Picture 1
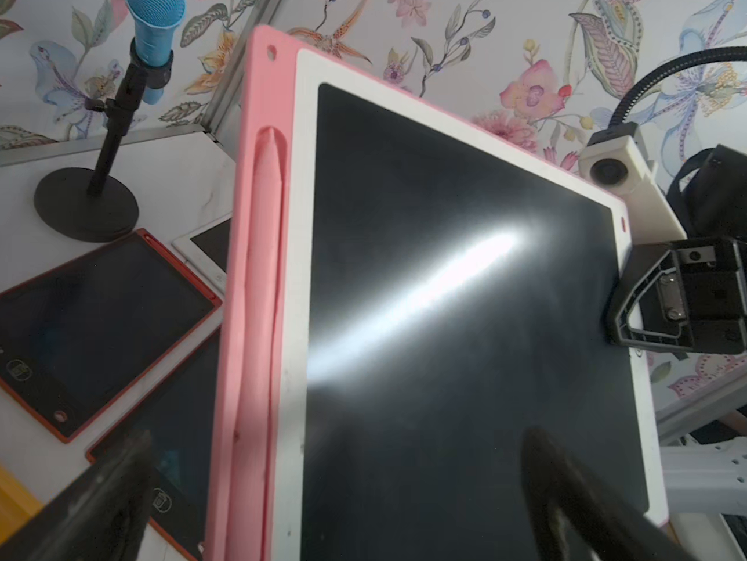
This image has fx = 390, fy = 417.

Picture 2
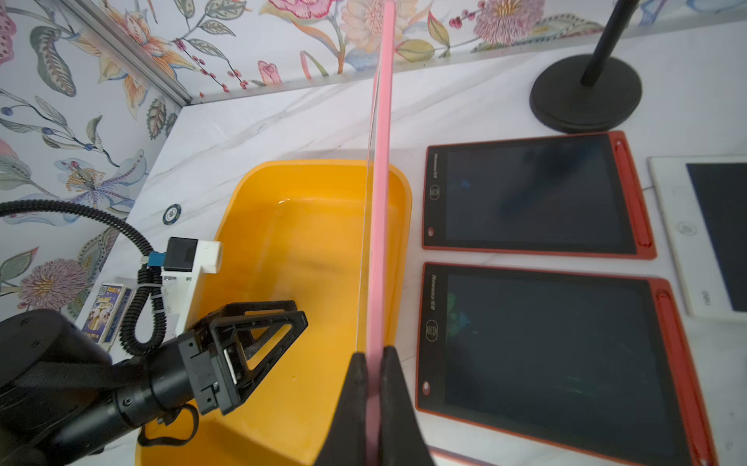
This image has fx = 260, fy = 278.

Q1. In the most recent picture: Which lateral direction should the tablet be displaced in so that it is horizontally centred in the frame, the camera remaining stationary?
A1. Left

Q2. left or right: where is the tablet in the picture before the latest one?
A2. Left

